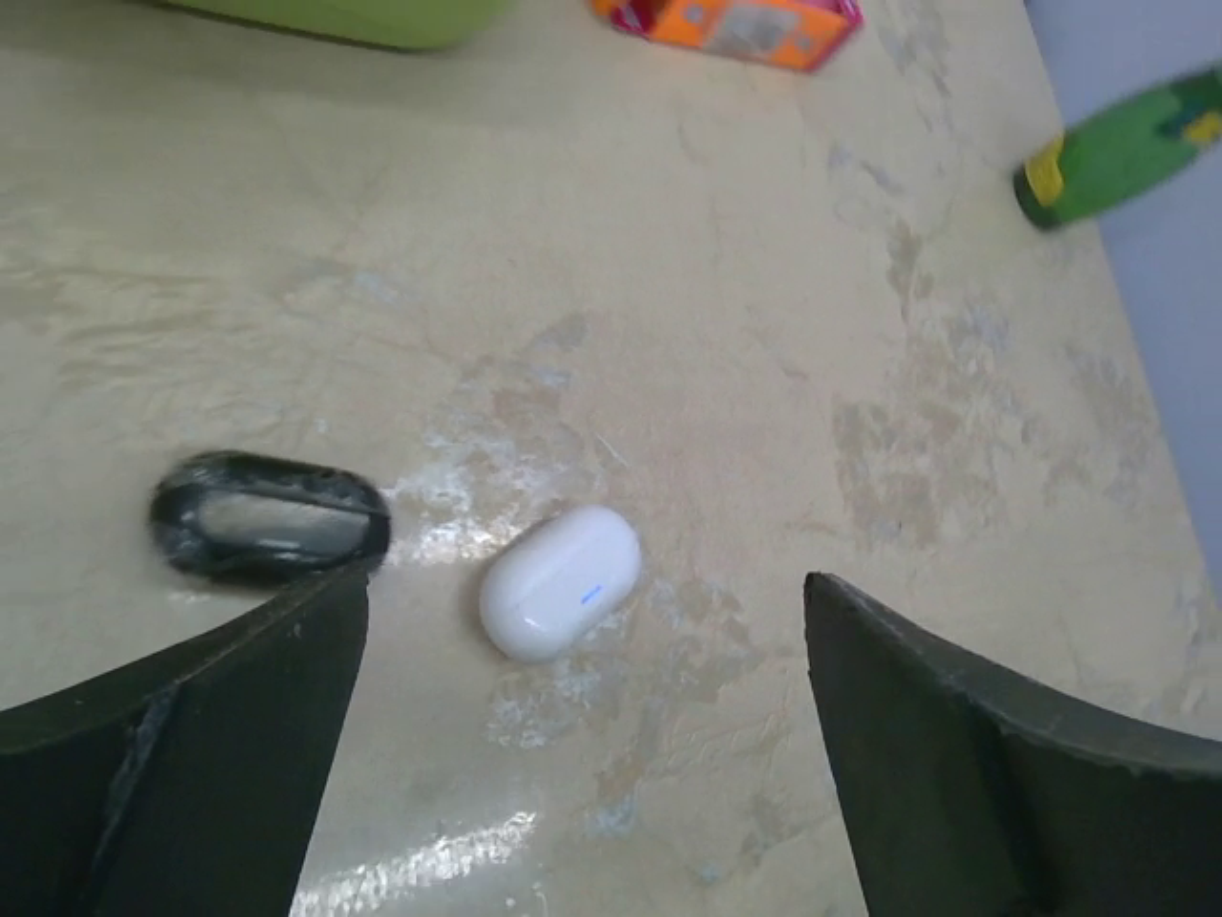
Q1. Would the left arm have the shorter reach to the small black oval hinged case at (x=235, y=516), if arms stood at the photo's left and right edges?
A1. yes

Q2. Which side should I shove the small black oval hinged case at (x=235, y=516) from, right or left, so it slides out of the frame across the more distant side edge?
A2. left

